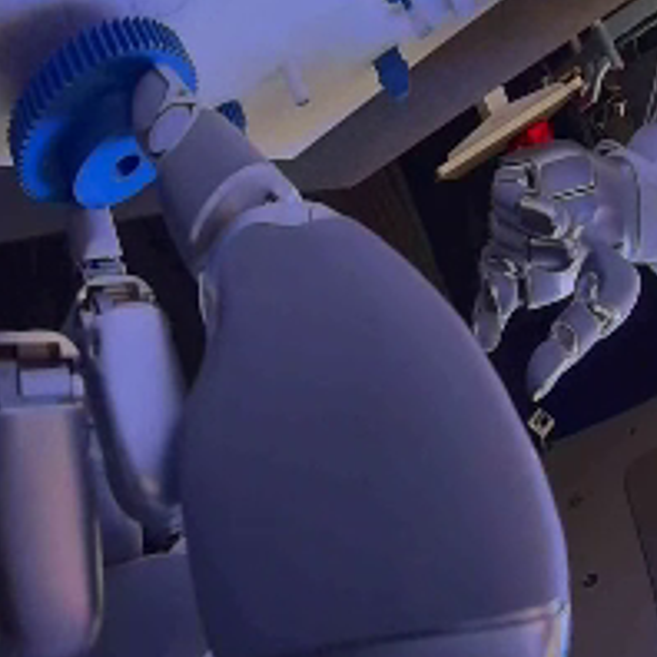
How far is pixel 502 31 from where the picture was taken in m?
0.37

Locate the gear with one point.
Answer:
(91, 111)

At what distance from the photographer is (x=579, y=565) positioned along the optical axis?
1934 mm

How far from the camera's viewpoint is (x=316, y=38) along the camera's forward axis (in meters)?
0.20

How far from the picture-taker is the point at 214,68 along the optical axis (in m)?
0.17

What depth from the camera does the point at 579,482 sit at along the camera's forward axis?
239.2cm

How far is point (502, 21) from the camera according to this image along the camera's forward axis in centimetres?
34.2

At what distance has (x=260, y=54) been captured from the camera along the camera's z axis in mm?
190
